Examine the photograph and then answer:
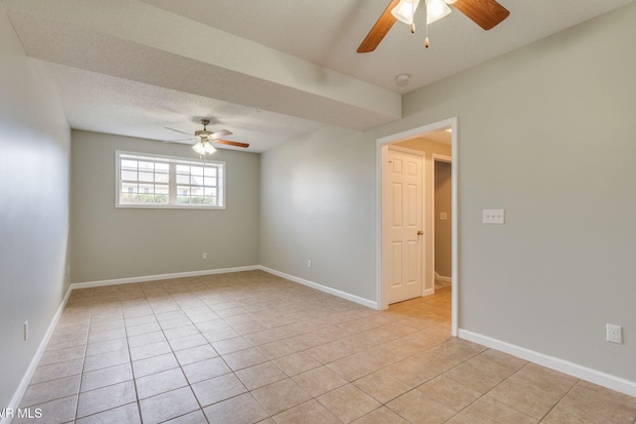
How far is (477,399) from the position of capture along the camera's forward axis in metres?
1.97

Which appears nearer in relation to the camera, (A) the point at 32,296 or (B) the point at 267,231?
(A) the point at 32,296

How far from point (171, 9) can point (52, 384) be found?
110 inches

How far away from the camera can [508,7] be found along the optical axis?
2107 millimetres

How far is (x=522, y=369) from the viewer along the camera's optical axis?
2.37 m

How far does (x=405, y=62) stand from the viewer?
282 cm

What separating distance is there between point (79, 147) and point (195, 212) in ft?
6.98

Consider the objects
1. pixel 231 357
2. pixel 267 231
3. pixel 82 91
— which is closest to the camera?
pixel 231 357

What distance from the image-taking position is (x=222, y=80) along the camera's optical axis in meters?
2.56

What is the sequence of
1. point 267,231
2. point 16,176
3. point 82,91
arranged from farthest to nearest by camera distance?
point 267,231 > point 82,91 > point 16,176

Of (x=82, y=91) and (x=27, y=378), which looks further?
(x=82, y=91)

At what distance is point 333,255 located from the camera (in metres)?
4.61

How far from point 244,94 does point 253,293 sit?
3017mm

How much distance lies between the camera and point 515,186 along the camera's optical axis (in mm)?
2609

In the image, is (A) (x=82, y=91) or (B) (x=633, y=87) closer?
(B) (x=633, y=87)

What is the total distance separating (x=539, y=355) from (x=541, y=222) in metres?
1.09

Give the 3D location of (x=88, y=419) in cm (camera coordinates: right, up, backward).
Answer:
(-136, -123, -175)

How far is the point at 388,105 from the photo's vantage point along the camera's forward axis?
136 inches

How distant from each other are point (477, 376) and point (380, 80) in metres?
2.86

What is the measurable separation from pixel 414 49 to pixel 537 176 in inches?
58.3

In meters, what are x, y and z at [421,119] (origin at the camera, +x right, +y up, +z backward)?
(1.15, 1.03, -3.36)

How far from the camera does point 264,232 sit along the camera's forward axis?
6578 mm

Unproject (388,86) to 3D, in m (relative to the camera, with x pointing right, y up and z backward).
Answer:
(0.78, 1.39, -3.35)
